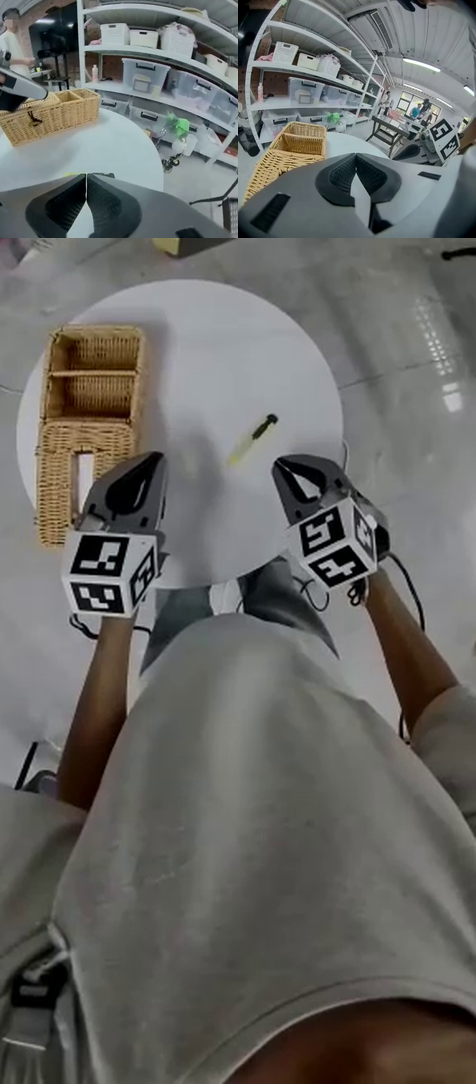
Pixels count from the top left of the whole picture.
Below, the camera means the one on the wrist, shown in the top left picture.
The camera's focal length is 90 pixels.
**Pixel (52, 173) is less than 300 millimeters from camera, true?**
Yep

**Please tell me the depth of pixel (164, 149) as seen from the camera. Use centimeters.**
125.8 centimeters

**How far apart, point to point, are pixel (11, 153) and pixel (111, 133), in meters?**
0.304 meters

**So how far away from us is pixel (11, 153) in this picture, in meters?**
0.132 meters

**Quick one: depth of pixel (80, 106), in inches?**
10.2 inches

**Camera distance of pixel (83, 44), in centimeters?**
85.4 centimeters

